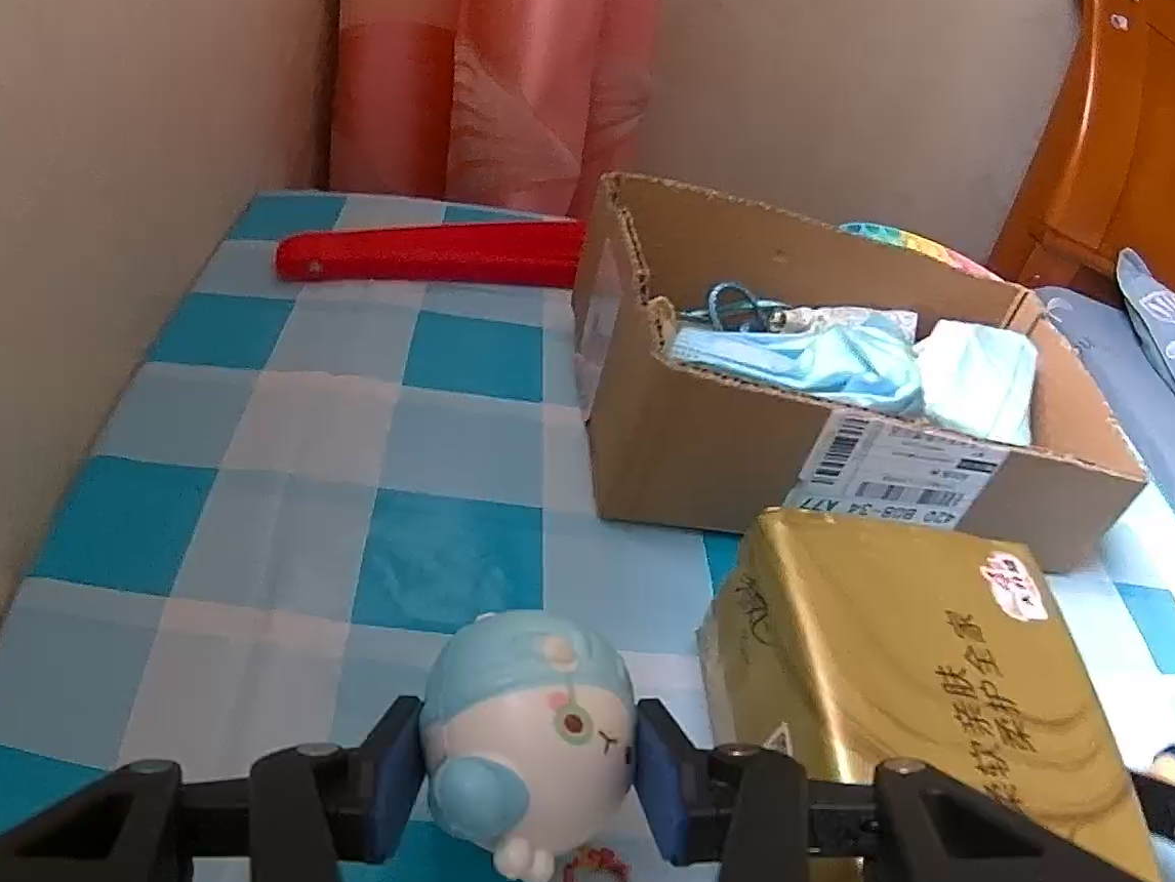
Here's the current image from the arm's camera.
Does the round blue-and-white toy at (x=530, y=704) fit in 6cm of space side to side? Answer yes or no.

Yes.

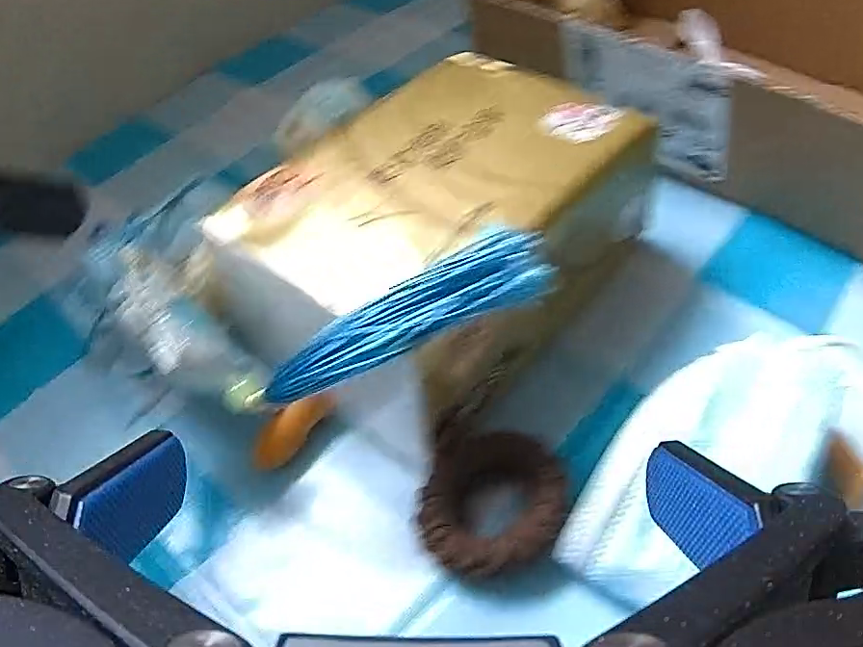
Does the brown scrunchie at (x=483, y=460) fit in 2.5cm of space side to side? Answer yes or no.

No.

